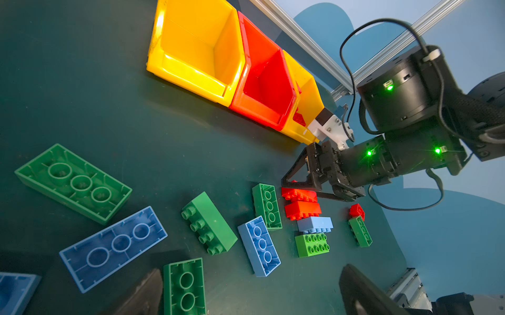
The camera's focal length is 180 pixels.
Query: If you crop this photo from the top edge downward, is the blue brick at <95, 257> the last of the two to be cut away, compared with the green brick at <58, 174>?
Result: yes
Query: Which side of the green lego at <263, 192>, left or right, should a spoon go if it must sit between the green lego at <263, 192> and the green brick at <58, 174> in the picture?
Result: left
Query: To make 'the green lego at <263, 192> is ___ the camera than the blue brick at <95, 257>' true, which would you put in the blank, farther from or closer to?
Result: farther from
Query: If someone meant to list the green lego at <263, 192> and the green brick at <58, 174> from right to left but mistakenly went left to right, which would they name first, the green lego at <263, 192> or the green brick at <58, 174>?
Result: the green brick
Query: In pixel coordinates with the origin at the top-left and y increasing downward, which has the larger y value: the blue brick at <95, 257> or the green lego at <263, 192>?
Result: the blue brick
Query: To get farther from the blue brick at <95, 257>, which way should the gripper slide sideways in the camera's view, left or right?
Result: right
